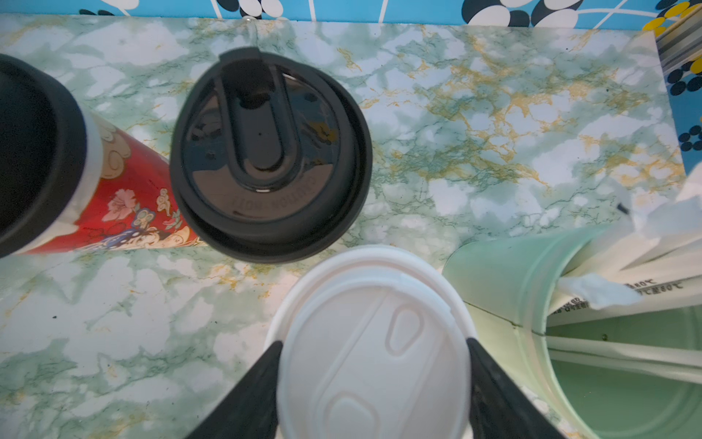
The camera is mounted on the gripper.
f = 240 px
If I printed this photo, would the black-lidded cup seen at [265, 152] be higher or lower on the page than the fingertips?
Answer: Higher.
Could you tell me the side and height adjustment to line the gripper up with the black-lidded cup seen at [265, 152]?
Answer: Left: 4.0 cm, up: 6.5 cm.
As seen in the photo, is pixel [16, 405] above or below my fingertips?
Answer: Below.
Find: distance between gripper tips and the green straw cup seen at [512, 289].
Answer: 10.8 cm.
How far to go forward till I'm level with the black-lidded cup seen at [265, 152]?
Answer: 3.4 cm.
